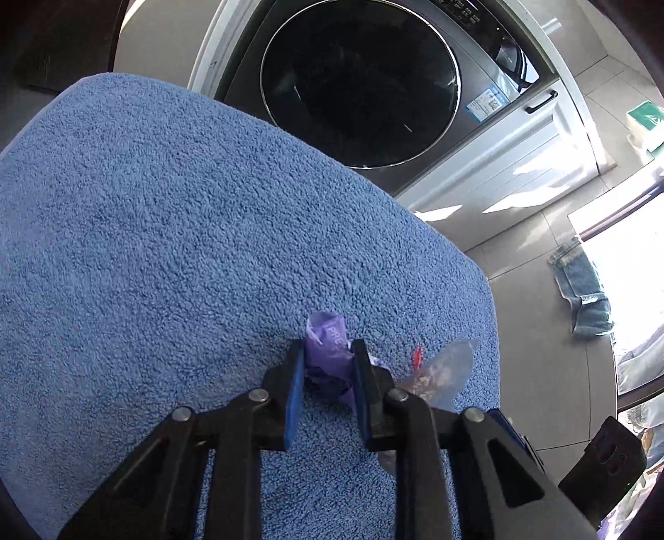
Out of the blue towel located at (165, 249) and the spot at (238, 69), which one is the farther away?
Of the two, the blue towel located at (165, 249) and the spot at (238, 69), the farther is the spot at (238, 69).
What distance is the crumpled purple wrapper located at (327, 353) from the camera at? Roughly is fine.
The depth of the crumpled purple wrapper located at (327, 353) is 112 millimeters.
Let me know whether the spot at (229, 121) is farther from the camera than 100 millimeters.
yes
Please tell me the depth of the spot at (480, 89) as seen from the camera. Roughly is fine.
Relative to the camera, the spot at (480, 89) sits at a depth of 395 millimeters.
Who is nearer to the camera, the spot at (357, 366) or the spot at (403, 419)?
From the camera's viewpoint, the closer of the spot at (357, 366) and the spot at (403, 419) is the spot at (403, 419).
What is the Euclidean distance between the blue towel located at (165, 249) and the crumpled purple wrapper located at (327, 353)? Roughly is fine.
As the crow flies, the blue towel located at (165, 249) to the crumpled purple wrapper located at (327, 353) is 99 millimeters.
Which is nearer to the camera, would you say: the spot at (408, 84) or the spot at (533, 342)?
Comparing the spot at (408, 84) and the spot at (533, 342), the smaller distance from the camera belongs to the spot at (408, 84).
